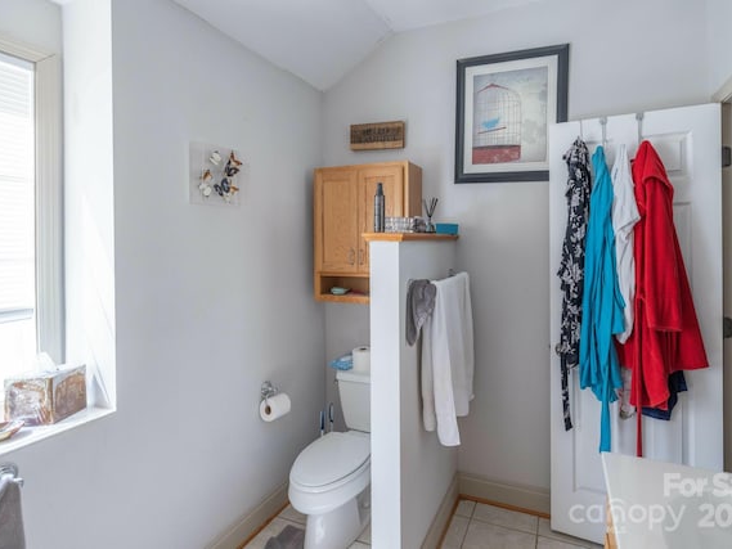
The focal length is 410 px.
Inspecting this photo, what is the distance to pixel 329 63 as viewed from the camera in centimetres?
241

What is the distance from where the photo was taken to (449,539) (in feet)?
6.62

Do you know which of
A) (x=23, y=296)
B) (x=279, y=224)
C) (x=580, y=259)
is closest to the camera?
(x=23, y=296)

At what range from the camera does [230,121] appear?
6.39ft

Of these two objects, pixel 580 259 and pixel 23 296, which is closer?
pixel 23 296

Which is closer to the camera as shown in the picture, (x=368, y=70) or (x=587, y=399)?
(x=587, y=399)

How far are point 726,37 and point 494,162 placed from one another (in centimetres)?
105

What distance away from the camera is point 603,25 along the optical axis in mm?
1989

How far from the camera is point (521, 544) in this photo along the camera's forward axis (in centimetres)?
195

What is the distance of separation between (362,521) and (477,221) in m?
1.70

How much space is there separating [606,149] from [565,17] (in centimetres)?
78

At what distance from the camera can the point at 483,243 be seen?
226 cm

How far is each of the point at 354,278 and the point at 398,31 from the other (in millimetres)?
1494

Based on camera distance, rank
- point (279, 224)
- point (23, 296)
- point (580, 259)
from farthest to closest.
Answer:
point (279, 224) > point (580, 259) > point (23, 296)

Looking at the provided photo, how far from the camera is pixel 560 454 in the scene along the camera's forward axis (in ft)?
6.49

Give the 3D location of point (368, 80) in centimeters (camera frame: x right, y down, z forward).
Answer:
(2, -119, 250)

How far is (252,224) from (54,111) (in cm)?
86

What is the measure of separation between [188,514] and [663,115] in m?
2.67

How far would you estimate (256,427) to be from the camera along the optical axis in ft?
6.98

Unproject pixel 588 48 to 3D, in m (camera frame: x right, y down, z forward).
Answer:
(1.13, -1.15, 2.02)

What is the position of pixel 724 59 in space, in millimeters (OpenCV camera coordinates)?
(1510, -903, 1649)

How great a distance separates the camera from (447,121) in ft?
7.62

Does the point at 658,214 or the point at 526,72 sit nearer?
the point at 658,214
